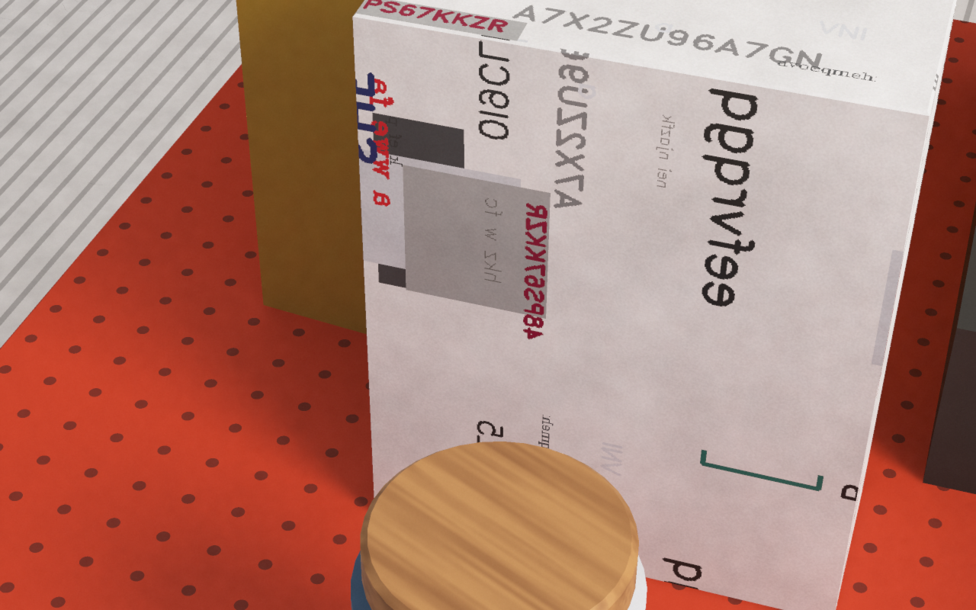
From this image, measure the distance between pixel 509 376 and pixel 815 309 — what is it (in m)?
0.11

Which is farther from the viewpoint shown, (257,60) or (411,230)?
(257,60)

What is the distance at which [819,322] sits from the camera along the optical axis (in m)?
0.56

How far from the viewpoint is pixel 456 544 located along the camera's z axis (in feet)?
1.60

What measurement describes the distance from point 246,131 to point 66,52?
1823 millimetres

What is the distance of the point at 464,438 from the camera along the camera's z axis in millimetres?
632

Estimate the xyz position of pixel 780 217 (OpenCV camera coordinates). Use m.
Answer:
(0.085, -0.025, 0.536)

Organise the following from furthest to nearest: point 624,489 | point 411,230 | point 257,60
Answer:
1. point 257,60
2. point 624,489
3. point 411,230

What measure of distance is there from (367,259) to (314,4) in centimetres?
11.4

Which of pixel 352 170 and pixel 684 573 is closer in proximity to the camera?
pixel 684 573

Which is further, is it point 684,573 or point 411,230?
point 684,573

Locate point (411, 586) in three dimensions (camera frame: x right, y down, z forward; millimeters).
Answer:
(-20, 73, 477)

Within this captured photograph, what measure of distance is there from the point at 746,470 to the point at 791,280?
0.264 ft

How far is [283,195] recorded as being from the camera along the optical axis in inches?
28.35

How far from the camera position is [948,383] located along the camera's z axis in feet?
2.14

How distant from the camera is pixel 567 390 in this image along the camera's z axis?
0.60 m

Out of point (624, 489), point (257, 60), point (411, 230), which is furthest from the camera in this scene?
point (257, 60)

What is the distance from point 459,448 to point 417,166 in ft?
0.32

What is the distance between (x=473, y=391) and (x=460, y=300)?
0.04 meters

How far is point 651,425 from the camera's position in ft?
1.98

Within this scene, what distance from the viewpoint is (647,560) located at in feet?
2.10

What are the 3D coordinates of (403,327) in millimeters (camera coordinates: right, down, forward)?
(-28, 7, 609)

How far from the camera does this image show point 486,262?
58.1 centimetres
